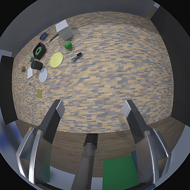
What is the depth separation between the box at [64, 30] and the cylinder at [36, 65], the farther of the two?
6.1 cm.
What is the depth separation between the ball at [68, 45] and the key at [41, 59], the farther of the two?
5.8 cm.
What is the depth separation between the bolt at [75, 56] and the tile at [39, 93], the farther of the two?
6.6 cm.
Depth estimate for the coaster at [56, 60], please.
31.9 cm.
